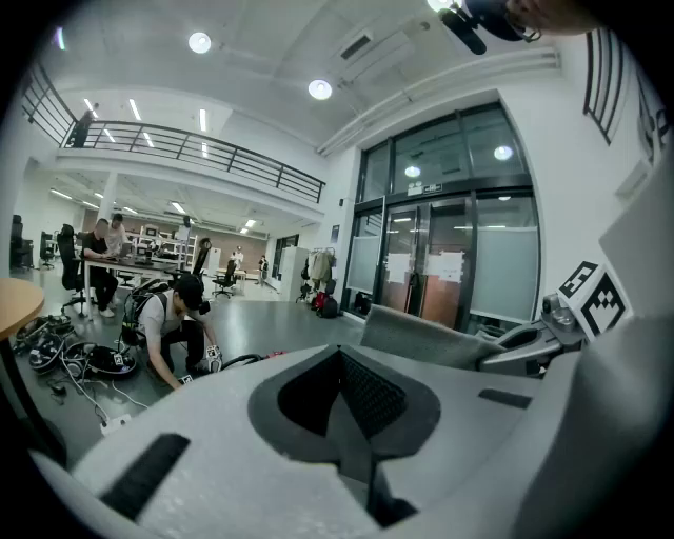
Tell me how far into the scene point (x=297, y=325) sits, measured from the camera.
Approximately 2.72 metres
What distance separates point (x=255, y=310) from point (x=309, y=265)?
Approximately 1.74 metres
Looking at this photo, what's the depth of point (x=255, y=310)?
Approximately 3.10 metres
Estimate the camera's range to point (x=309, y=265).
Approximately 4.16 metres
Looking at this photo, what's the depth of point (x=285, y=140)?
Approximately 3.96 metres
Estimate the distance between the camera and point (x=278, y=183).
Approximately 3.97 metres
